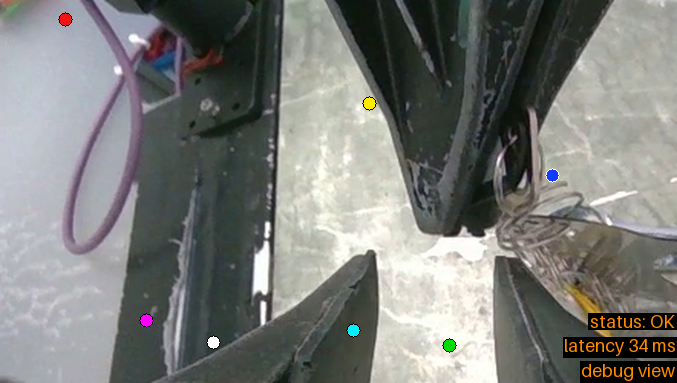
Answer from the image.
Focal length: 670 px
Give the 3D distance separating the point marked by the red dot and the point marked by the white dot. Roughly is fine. 436 millimetres
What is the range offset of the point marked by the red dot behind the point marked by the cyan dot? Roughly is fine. 591 millimetres
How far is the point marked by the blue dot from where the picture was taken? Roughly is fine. 333 millimetres
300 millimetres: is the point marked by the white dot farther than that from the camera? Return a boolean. true
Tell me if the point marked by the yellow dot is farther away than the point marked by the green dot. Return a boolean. true
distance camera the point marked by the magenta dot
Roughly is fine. 452 millimetres
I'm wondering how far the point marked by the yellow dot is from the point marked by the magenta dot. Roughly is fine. 199 millimetres
